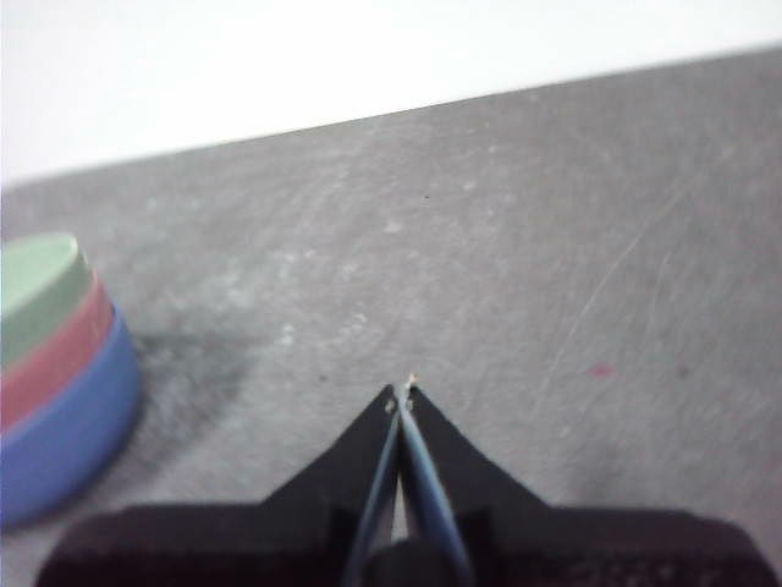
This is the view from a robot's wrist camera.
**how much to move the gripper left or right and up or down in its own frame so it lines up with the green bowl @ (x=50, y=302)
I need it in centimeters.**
Left: 16.5cm, then down: 2.7cm

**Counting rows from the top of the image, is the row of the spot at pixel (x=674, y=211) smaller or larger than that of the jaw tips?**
Smaller

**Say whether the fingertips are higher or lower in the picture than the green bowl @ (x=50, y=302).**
Lower

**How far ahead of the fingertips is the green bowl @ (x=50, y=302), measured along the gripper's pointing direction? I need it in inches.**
5.4in

